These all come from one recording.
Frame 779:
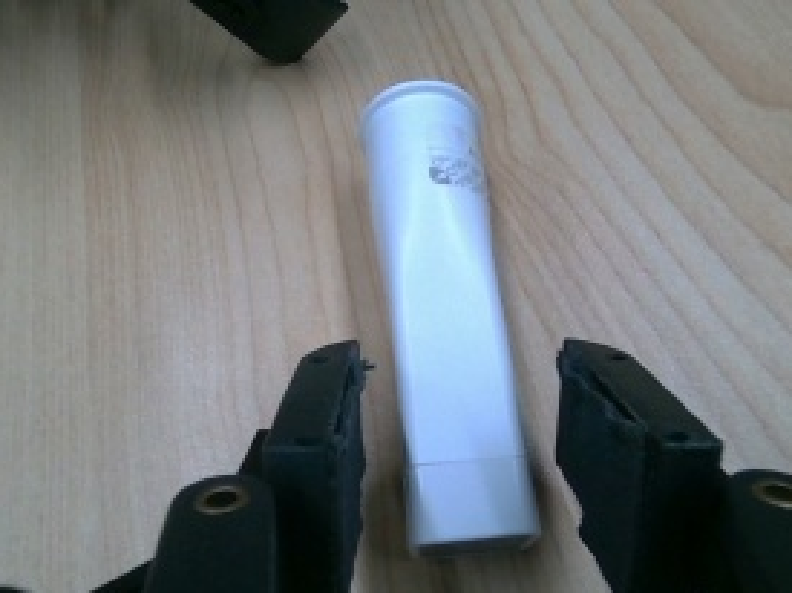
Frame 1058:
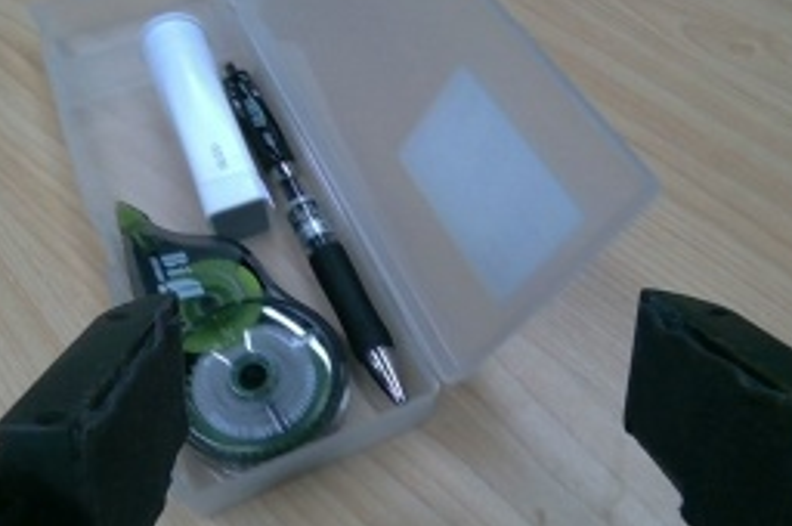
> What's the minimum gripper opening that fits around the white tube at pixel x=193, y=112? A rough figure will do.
roughly 0.02m
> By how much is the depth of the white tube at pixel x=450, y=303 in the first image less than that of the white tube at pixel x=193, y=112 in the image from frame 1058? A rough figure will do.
0.12m
